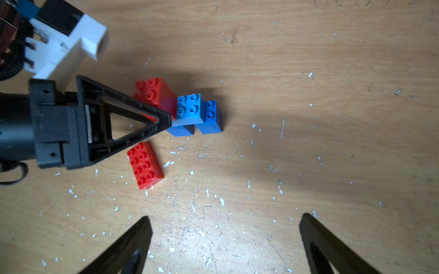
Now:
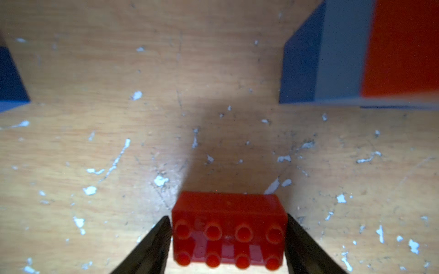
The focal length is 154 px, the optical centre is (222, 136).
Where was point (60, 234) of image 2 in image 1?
[88, 175]
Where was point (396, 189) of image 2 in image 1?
[212, 170]
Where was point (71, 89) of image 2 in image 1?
[113, 122]
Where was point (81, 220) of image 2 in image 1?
[97, 169]
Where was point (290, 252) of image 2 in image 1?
on the gripper
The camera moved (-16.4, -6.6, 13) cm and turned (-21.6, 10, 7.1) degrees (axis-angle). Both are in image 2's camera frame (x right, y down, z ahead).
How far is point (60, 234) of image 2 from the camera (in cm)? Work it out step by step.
In image 1: (88, 175)
Lens distortion: small, but non-square pixels can throw off triangulation
Depth ≈ 10.9 cm
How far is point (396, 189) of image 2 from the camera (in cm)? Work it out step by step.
In image 1: (212, 170)
Lens distortion: small
Without the rotation = (212, 170) rotated by (21.6, -10, -7.1) degrees = (185, 114)
Disparity in x = 185 - 396 = -211 px
Pixels from centre = 185 - 222 = -37 px
Depth = (focal length * move right - pixels from centre * move ahead) / disparity = (154 * (-16.4) - (-37) * 13) / (-211) = (-2525.6 - (-481)) / (-211) = -2044.6 / (-211) = 9.7 cm
